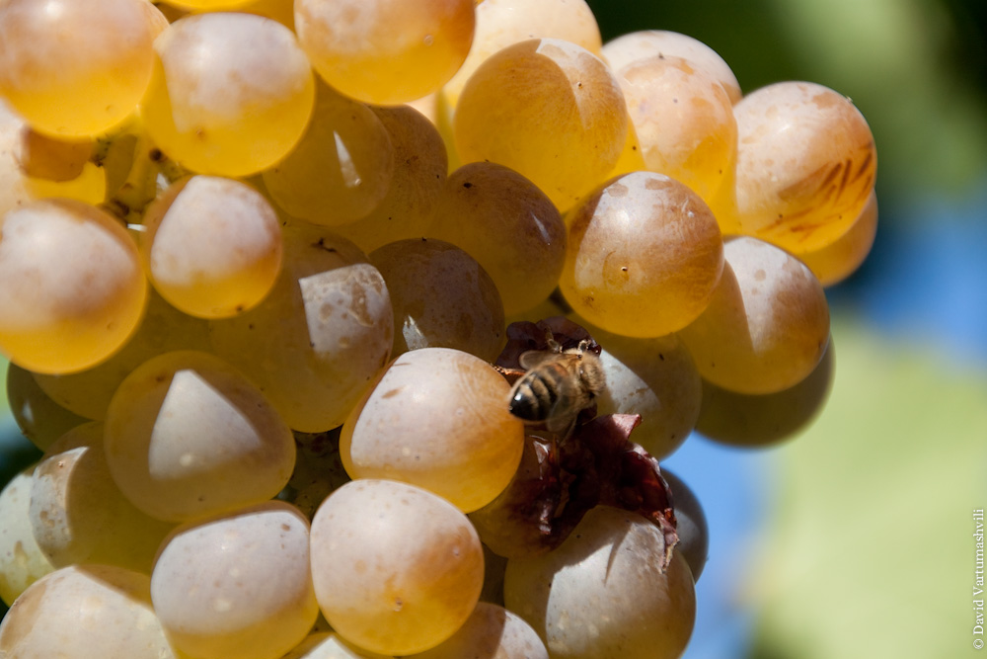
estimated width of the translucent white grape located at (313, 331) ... 2.0 cm
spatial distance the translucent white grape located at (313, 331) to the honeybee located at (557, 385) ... 2.8 cm
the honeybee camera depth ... 12.8 cm
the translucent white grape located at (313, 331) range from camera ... 12.5 cm
